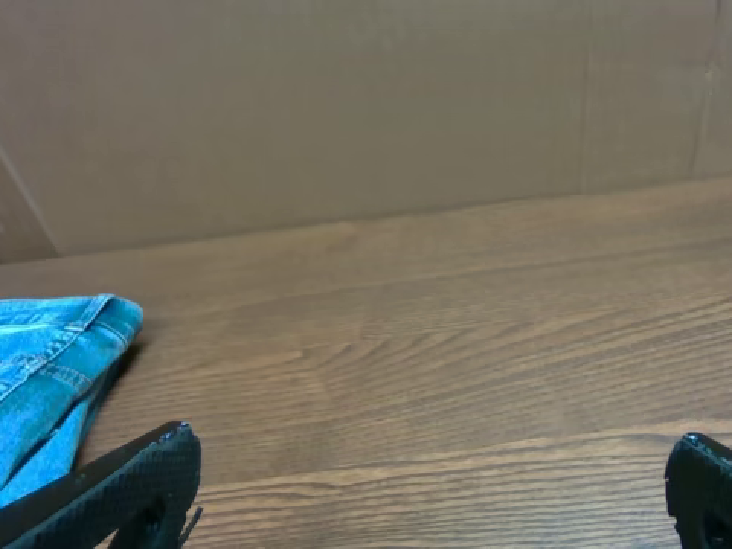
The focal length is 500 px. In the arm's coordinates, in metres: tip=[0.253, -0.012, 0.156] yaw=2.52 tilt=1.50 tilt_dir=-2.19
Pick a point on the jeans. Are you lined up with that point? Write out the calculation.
Jeans: pixel (22, 394)
Spot straight below the gripper: below the picture
Error right in the picture ~ -0.271 m
Error up in the picture ~ 0.162 m
Picture right, in the arm's axes = (cos(yaw), sin(yaw)) = (cos(2.52), sin(2.52)) = (-0.813, 0.582)
Picture up, in the arm's axes = (-sin(yaw), cos(yaw)) = (-0.582, -0.813)
Move = error right * picture right + error up * picture up = -0.271 * (-0.813, 0.582) + 0.162 * (-0.582, -0.813) = (0.126, -0.289) m
Target = tip + move = (0.253, -0.012) + (0.126, -0.289) = (0.379, -0.301) m
Distance to move = sqrt(0.126**2 + (-0.289)**2) = 0.315 m
Lined up (within 0.02 m)? 0.315 >= 0.02, so no
